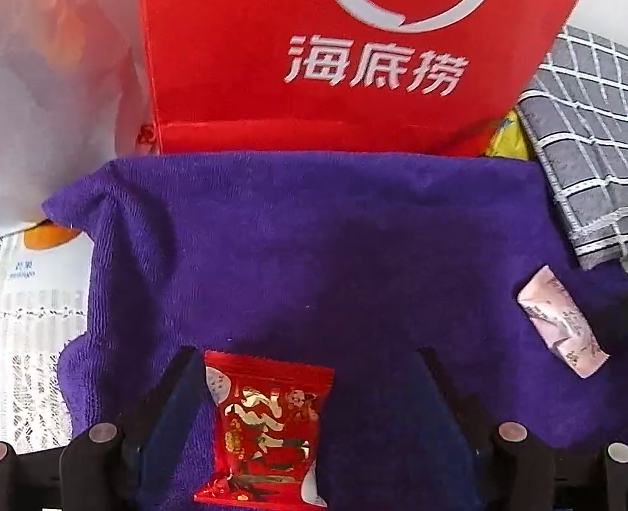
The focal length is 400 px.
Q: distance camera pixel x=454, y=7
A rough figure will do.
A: 6 inches
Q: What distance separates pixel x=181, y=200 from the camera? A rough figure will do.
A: 8 inches
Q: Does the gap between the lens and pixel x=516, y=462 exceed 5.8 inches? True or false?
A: false
